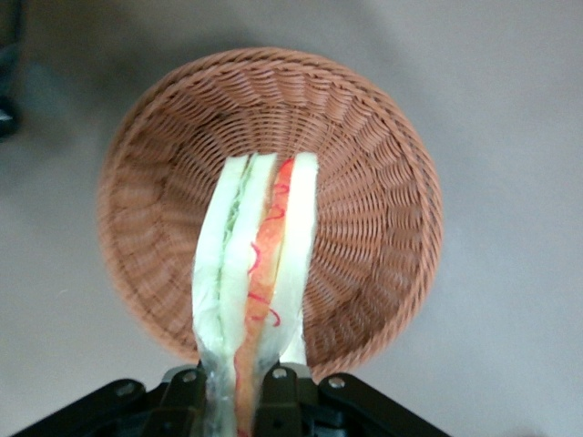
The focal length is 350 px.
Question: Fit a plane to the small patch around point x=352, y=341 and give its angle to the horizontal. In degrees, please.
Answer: 66°.

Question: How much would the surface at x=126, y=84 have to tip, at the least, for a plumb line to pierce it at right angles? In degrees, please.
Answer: 0°.

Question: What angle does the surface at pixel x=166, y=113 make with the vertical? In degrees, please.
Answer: 32°.

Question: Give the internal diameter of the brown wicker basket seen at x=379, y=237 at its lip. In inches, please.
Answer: 10.6 in.

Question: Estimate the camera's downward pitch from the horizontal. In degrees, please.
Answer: 76°.

